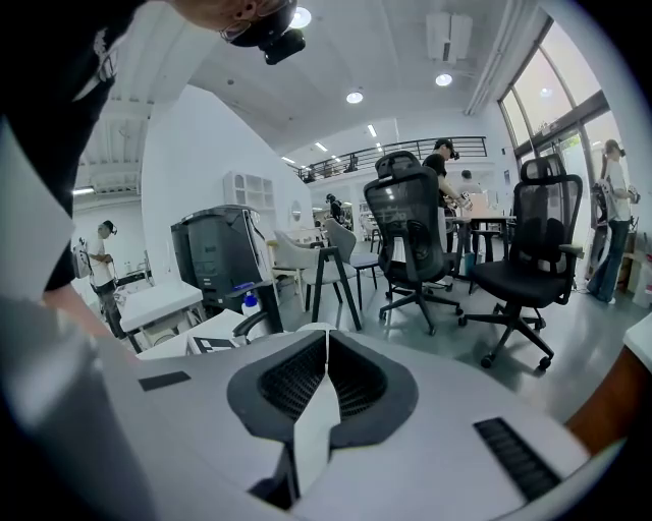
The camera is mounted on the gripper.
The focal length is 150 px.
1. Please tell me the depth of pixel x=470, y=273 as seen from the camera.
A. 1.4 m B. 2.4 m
A
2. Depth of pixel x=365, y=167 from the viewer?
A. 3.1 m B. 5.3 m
B
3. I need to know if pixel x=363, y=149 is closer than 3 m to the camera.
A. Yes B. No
B
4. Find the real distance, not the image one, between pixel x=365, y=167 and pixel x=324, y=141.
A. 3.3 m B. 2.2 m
B
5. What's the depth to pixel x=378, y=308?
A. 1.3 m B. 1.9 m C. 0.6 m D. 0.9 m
A
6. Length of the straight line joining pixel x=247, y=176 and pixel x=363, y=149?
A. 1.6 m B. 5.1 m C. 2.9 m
B
